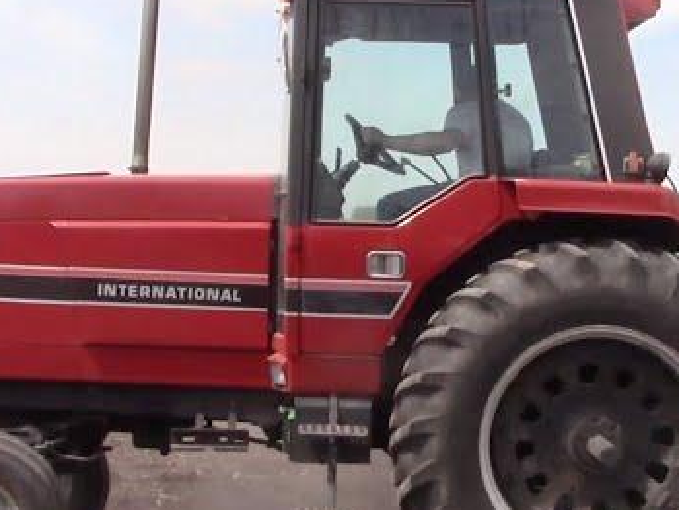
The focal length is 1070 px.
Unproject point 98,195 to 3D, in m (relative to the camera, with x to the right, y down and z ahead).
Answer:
(-1.07, -0.26, 4.78)

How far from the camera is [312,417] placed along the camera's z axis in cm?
457

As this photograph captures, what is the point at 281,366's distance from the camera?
465cm

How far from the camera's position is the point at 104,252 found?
475 cm

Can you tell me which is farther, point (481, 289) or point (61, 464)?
point (61, 464)

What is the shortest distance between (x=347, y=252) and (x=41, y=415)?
1.71 meters

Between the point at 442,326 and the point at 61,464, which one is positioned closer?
the point at 442,326

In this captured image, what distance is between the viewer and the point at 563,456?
4.42 metres

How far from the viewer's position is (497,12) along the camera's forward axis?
4.69 meters

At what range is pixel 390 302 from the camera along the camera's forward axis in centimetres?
453

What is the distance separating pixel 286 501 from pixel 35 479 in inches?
88.1

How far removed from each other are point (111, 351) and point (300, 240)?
3.33 feet

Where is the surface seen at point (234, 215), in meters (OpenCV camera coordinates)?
(-0.46, -0.17, 4.72)

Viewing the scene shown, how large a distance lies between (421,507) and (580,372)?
88 centimetres

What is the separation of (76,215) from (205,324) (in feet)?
2.48

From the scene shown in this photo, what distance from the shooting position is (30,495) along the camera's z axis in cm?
448

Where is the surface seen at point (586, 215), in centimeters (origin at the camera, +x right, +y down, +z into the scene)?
(104, -17, 451)

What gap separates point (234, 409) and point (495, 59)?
194cm

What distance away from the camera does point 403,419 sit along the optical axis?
426 cm

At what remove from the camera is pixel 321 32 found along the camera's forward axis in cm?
463
